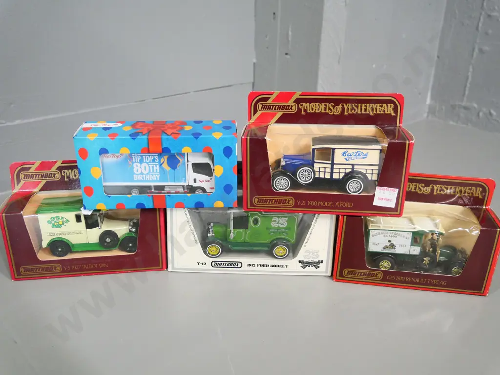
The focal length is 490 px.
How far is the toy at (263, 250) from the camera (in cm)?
50.2
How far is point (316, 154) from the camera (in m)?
0.435
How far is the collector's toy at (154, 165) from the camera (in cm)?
47.5
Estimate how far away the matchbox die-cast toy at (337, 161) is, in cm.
46.0
